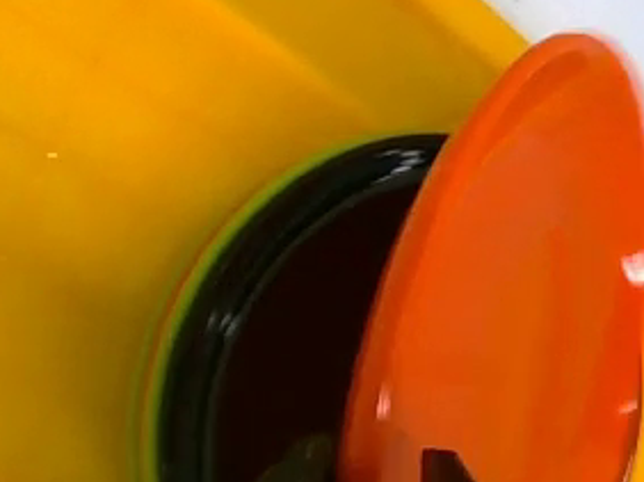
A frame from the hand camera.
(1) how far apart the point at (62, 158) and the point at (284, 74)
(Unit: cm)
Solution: 6.3
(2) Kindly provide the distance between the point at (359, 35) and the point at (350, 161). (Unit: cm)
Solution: 3.5
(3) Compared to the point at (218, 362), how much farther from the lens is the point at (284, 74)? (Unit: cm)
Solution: 5.8
